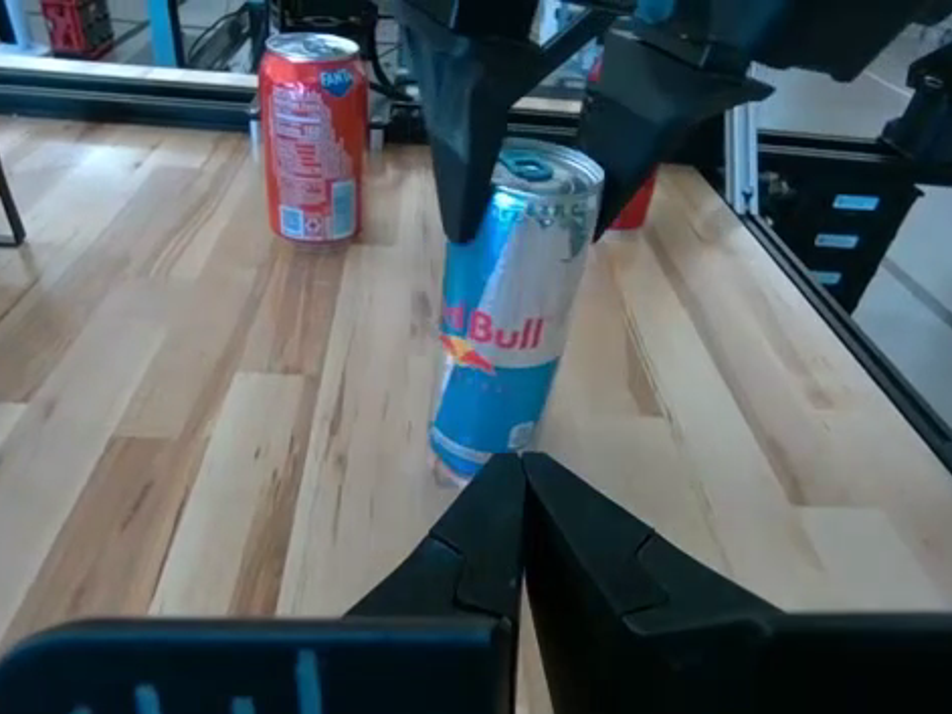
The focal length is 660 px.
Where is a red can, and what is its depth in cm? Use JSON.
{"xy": [312, 87], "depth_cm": 37.5}
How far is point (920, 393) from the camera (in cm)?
37.3
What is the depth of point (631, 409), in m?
0.34
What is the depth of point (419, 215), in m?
0.50
